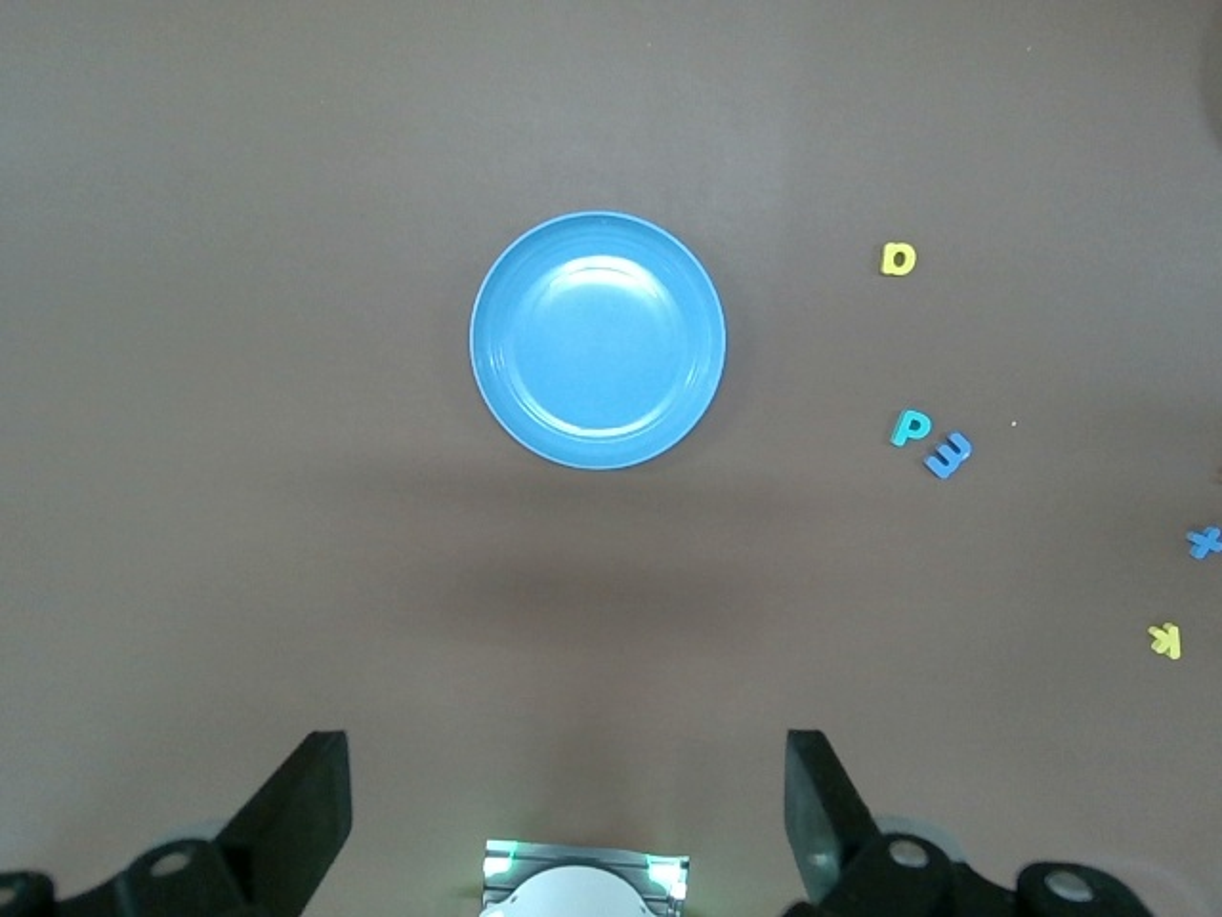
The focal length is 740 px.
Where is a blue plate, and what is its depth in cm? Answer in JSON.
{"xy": [596, 319], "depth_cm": 58.3}
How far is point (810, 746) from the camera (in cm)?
13.8
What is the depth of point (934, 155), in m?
0.563
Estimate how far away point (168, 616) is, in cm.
63.9
